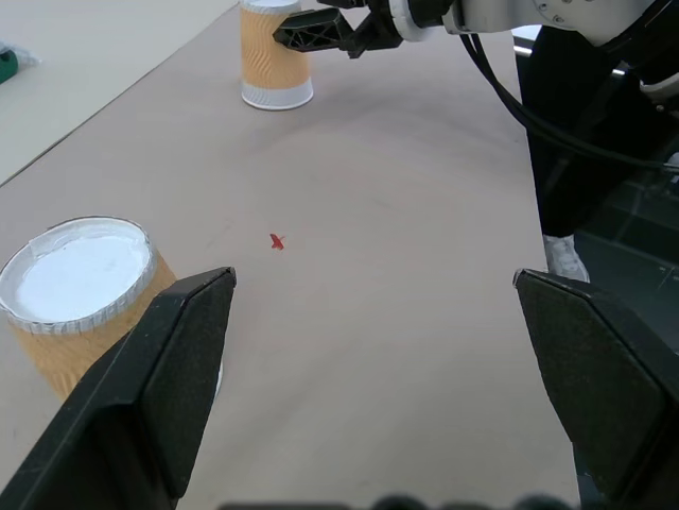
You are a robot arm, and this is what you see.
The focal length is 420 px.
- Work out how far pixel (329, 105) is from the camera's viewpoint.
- Around 0.381 metres.
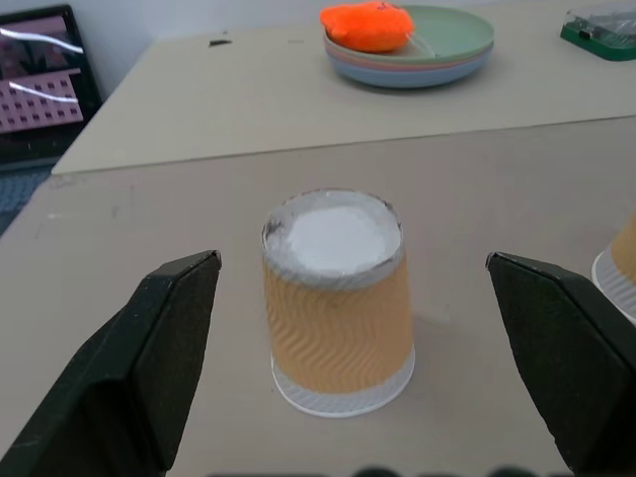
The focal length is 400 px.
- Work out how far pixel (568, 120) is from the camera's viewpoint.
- Around 0.362 metres.
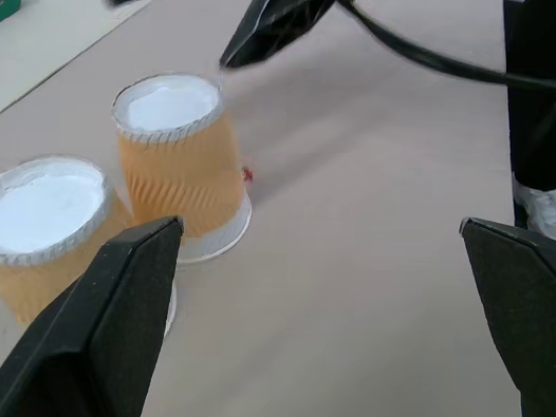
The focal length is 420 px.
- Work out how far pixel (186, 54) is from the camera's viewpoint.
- Around 0.375 metres.
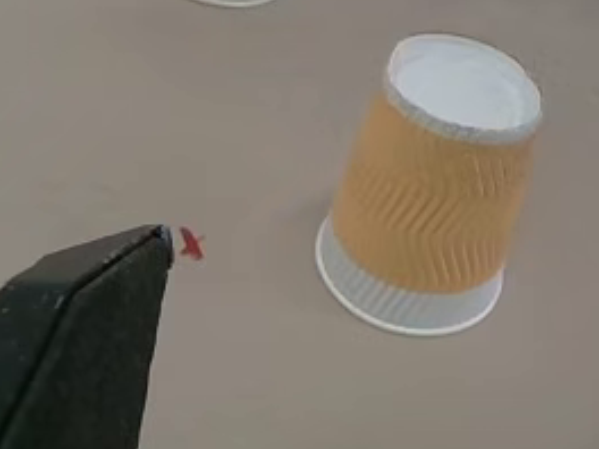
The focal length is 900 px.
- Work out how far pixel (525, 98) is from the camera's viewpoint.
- Around 0.277 metres.
